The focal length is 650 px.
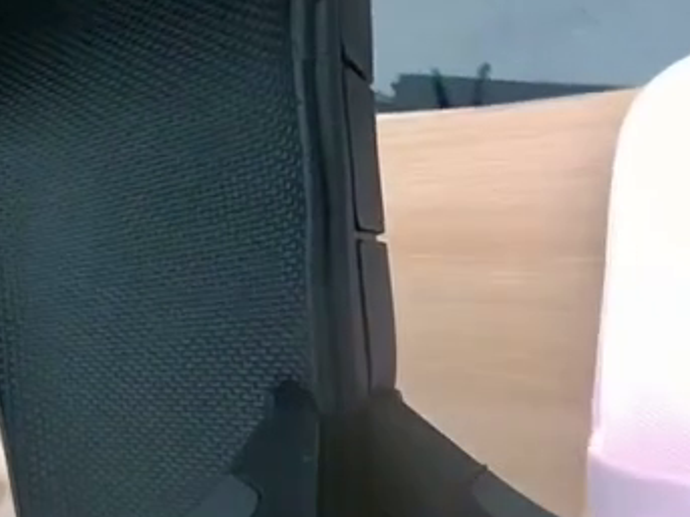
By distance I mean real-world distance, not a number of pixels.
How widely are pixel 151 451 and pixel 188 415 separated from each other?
0.53 inches

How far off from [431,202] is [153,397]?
0.166 metres

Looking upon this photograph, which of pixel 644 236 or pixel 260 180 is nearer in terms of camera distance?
pixel 260 180

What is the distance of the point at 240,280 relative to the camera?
0.124m

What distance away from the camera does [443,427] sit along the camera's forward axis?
24.3 cm

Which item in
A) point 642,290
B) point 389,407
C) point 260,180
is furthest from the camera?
point 642,290

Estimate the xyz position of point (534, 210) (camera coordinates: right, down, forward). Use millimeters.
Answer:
(70, -18, 254)

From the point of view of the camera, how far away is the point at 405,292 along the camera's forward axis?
0.264m

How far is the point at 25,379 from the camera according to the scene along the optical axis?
14.1 cm

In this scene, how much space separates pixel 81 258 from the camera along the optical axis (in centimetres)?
13.4

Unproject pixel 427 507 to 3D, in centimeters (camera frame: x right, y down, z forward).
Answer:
(0.8, 2.6, 6.7)

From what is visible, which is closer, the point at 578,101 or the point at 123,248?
the point at 123,248

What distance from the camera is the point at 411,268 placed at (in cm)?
26.7

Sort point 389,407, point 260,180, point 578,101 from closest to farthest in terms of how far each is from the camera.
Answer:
point 389,407 → point 260,180 → point 578,101

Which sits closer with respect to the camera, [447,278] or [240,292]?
[240,292]

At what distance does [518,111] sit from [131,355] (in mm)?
192

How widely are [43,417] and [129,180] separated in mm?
60

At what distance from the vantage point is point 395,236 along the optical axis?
10.78 inches

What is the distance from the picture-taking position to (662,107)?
21.1 cm

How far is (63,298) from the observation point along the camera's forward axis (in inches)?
5.35

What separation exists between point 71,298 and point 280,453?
79 millimetres

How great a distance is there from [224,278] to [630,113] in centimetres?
15.2

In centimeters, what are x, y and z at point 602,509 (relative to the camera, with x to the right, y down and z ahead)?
(6.6, 6.6, 17.3)
